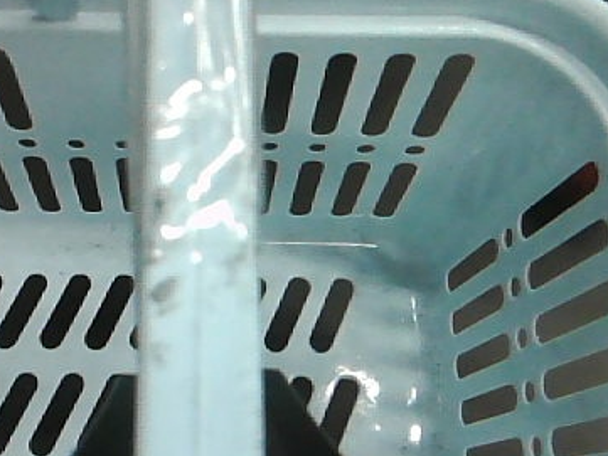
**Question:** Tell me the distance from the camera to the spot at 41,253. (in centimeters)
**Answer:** 33.5cm

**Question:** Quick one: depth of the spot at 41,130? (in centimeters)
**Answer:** 26.6cm

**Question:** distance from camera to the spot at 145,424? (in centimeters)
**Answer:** 8.1cm

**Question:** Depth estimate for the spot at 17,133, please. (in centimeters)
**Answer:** 27.1cm

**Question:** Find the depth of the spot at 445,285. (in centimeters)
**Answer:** 33.6cm

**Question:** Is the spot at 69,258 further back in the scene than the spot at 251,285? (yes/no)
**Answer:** yes

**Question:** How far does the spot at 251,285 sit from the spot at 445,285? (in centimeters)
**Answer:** 25.3cm

